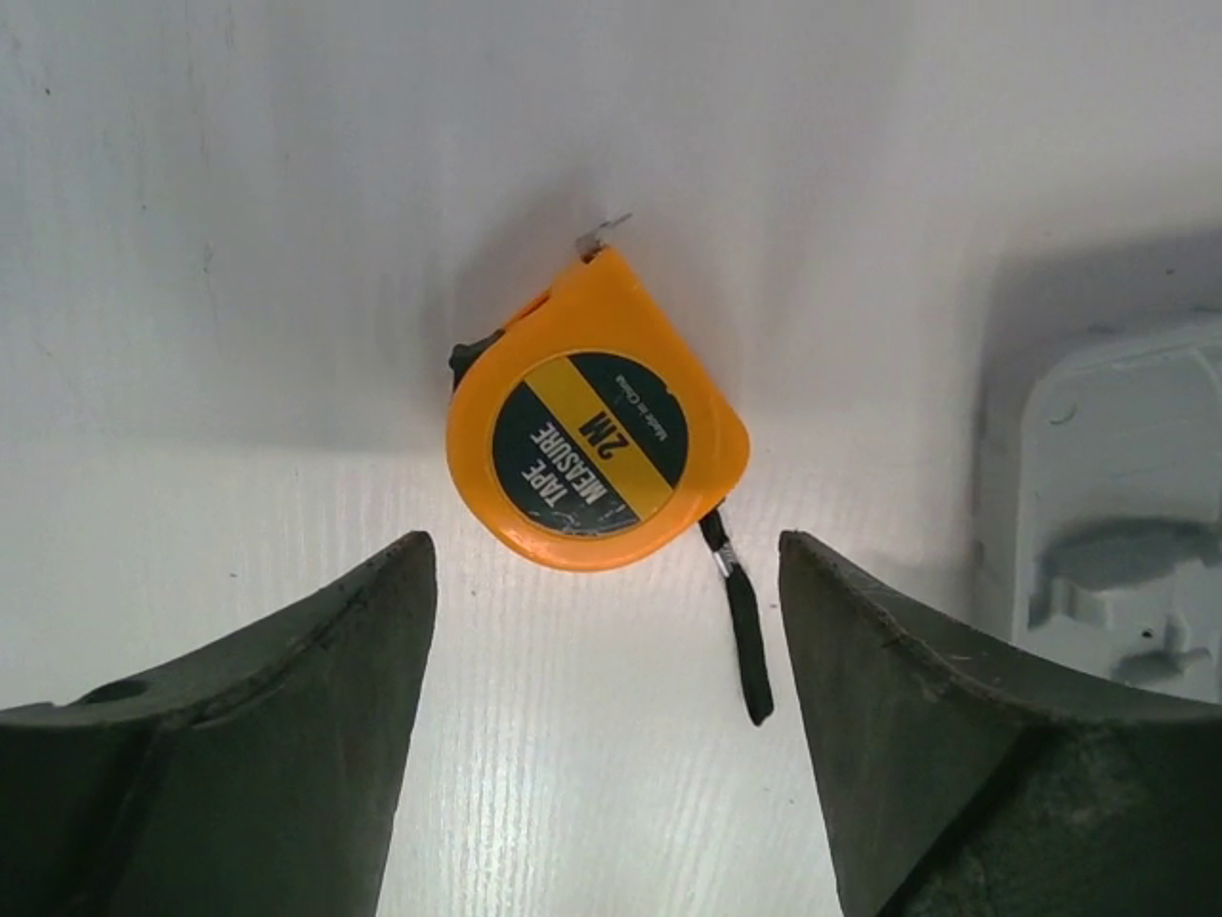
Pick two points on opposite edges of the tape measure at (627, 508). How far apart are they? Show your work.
Physical size: about 5.2 cm
Opposite edges: (543, 563), (745, 432)
Apparent size = sqrt((745 - 543)^2 + (563 - 432)^2) = 241 px
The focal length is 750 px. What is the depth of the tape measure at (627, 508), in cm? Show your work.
Distance from the camera = focal length * physical size / apparent size = 750 * 5.2 / 241 = 16.2 cm
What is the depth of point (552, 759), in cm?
21.1
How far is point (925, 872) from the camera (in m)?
0.083
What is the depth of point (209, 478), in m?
0.168
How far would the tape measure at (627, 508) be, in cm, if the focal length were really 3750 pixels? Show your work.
Distance from the camera = focal length * physical size / apparent size = 3750 * 5.2 / 241 = 80.9 cm
